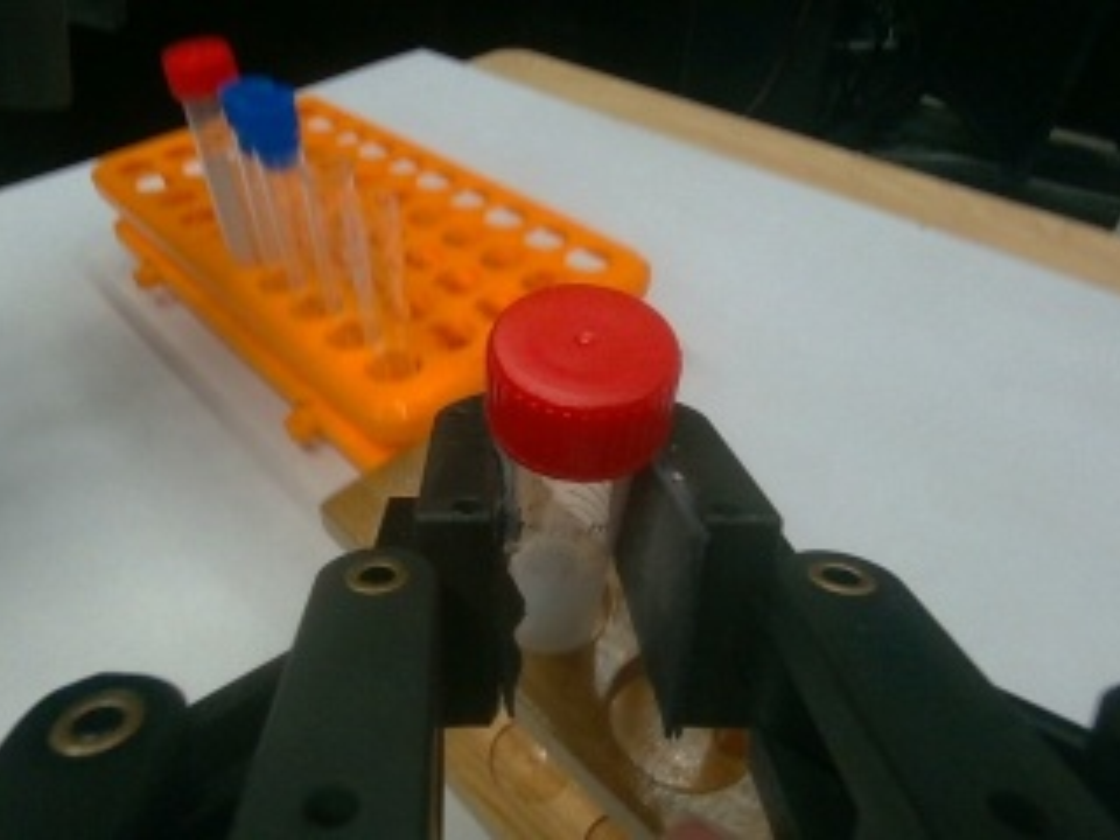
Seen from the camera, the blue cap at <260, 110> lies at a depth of 8 inches.
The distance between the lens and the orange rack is 11 inches.
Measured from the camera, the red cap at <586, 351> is 3 inches away.
